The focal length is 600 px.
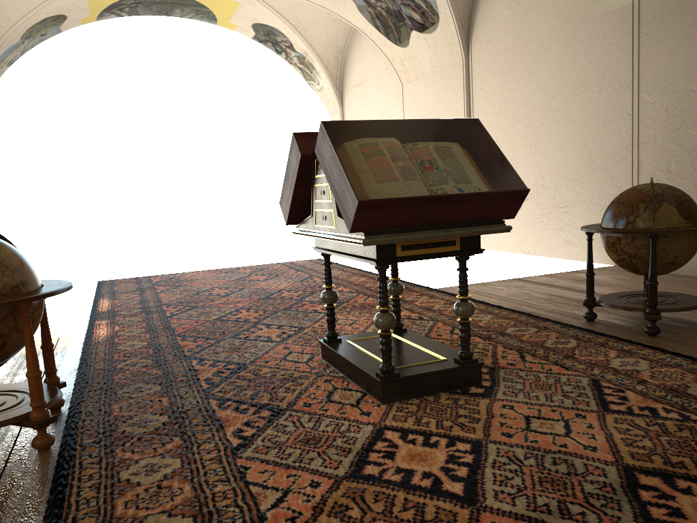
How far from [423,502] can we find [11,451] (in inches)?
105

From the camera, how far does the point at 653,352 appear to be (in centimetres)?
496

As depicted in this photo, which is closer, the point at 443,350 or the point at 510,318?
the point at 443,350

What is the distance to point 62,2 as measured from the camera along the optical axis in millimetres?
16274

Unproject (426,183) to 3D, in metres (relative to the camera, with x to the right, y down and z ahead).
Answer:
(0.50, -0.58, 3.87)

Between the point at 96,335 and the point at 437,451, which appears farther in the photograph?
the point at 96,335

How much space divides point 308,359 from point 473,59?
993 centimetres

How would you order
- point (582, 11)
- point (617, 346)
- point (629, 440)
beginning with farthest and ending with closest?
point (582, 11) → point (617, 346) → point (629, 440)

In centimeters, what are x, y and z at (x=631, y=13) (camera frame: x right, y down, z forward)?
(428, -393, 912)

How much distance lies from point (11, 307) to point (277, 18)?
16560 mm

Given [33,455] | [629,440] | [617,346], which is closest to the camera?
[629,440]

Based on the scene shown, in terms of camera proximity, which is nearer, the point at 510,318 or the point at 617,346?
the point at 617,346

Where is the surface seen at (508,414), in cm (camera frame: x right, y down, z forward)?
(102, 89, 383)

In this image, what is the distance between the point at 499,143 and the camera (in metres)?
12.6

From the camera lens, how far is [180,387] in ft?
15.7

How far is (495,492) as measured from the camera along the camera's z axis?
2.88m

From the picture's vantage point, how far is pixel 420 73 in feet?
49.6

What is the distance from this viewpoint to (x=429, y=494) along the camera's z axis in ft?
9.52

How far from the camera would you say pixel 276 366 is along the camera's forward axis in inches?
206

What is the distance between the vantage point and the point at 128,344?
638 cm

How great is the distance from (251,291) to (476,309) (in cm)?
384

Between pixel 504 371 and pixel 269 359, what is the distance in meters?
2.08

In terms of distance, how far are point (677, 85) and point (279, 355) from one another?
6.86 metres
